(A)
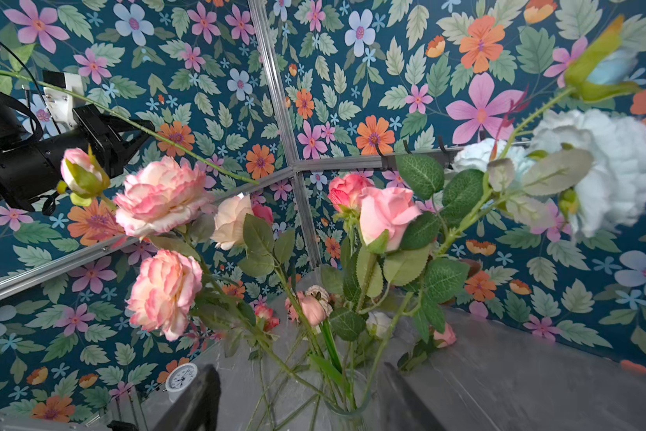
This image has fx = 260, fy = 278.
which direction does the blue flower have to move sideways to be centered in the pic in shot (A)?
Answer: Right
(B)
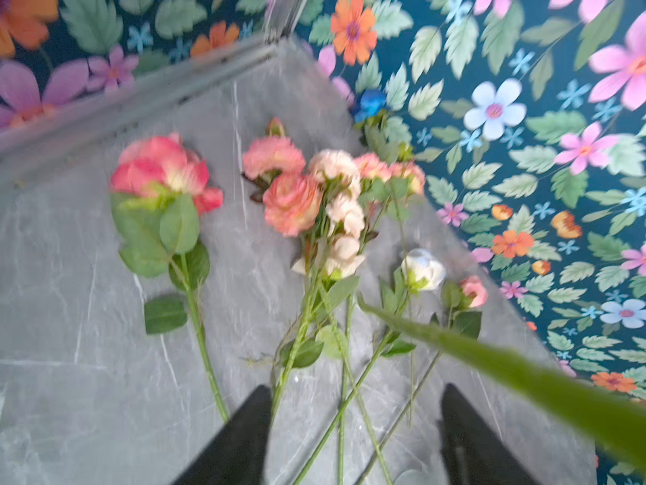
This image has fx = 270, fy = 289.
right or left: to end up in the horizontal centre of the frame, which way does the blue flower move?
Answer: Left
